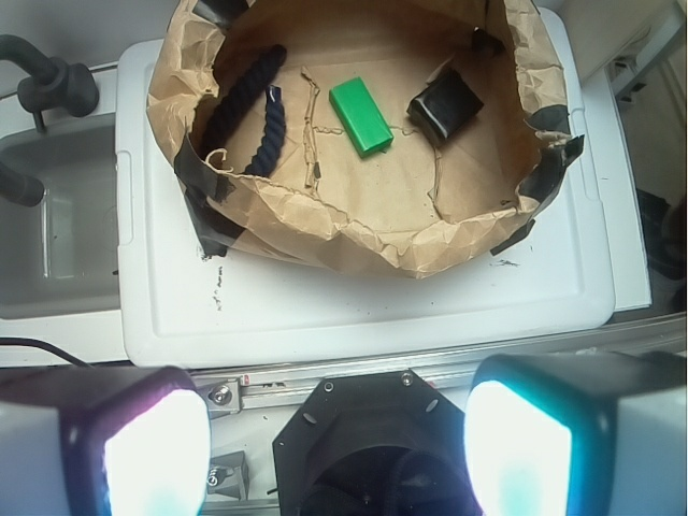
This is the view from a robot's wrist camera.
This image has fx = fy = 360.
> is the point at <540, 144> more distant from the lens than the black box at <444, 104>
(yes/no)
no
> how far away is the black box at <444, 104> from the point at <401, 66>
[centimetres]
6.1
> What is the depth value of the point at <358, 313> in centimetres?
28.6
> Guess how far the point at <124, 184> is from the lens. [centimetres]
30.1
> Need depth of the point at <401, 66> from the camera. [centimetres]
30.4
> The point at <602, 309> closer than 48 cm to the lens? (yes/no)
yes
